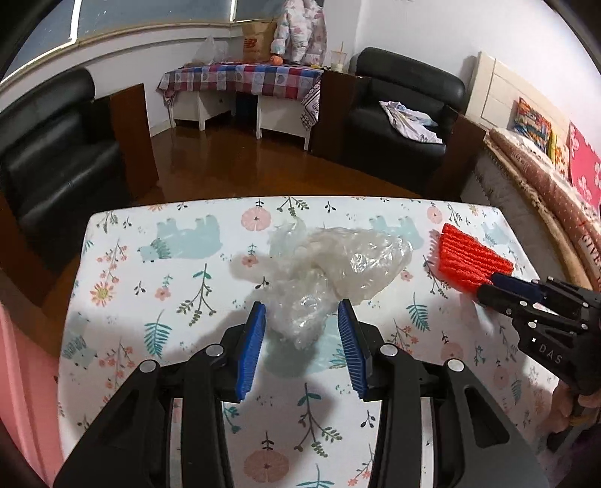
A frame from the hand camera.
Of the spot at pixel (484, 152) and the spot at pixel (324, 156), which one is farther from the camera? spot at pixel (324, 156)
Of the spot at pixel (273, 422) and the spot at pixel (137, 247), which one is farther from the camera? spot at pixel (137, 247)
Of the spot at pixel (182, 92) and the spot at pixel (314, 308), which one is farther from the camera? spot at pixel (182, 92)
camera to the spot at pixel (286, 442) distance pls
[centimeters] 9
what is distance between the spot at pixel (314, 308) and the spot at pixel (286, 442)
[centimeters] 8
distance the spot at pixel (484, 152) and the spot at pixel (137, 247)
[centimeters] 132
how far is the spot at pixel (273, 422) from the spot at pixel (324, 156) in real life
[centimeters] 135
